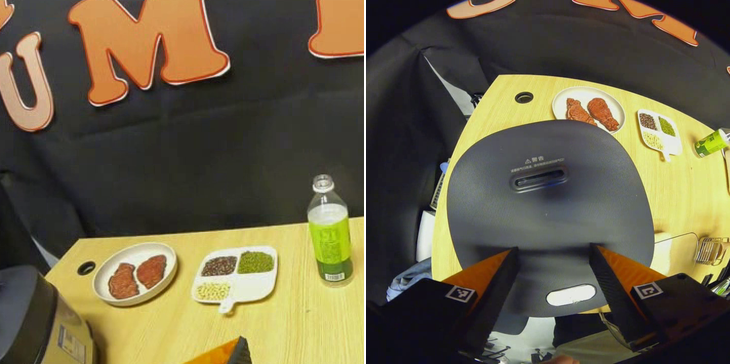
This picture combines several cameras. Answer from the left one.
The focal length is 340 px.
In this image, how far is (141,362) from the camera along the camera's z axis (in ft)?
1.468

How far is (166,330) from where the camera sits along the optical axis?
1.644 feet

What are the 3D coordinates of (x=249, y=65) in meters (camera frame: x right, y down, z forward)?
(0.115, -0.258, 0.596)

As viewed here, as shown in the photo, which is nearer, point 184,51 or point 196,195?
point 184,51

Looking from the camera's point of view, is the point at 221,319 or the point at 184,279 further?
the point at 184,279

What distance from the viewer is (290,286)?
1.642ft

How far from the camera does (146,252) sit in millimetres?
746

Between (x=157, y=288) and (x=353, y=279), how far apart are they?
1.164ft

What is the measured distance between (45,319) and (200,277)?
0.309m

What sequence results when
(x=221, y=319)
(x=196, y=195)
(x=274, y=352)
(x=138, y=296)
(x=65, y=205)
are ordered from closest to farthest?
(x=274, y=352) → (x=221, y=319) → (x=138, y=296) → (x=196, y=195) → (x=65, y=205)

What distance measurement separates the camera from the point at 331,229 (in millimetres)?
416

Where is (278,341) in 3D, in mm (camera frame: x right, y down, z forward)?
(118, 255, 400)

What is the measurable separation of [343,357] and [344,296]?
12.7cm

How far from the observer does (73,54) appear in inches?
29.05

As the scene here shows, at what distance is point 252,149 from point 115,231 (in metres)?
0.521

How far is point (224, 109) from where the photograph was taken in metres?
0.661

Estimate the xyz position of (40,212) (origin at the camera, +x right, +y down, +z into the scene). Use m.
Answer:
(-0.512, 0.108, 1.080)

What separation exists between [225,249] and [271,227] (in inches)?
4.96

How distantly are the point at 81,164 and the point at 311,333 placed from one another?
2.425 feet

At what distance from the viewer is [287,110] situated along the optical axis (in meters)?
0.607

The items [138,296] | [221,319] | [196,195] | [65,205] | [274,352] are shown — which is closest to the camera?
[274,352]

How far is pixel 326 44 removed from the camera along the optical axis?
519 mm
